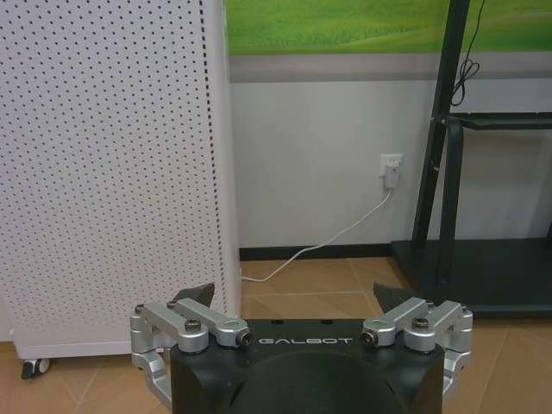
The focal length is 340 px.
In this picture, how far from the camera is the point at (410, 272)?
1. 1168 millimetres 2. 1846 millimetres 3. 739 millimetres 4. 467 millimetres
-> 1
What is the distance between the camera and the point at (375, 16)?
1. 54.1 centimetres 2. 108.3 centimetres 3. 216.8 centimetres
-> 2
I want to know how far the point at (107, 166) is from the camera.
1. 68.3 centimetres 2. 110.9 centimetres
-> 1
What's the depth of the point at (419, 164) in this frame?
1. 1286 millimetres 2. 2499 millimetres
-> 1
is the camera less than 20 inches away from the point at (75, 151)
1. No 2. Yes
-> 1
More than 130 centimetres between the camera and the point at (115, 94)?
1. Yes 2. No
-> 2
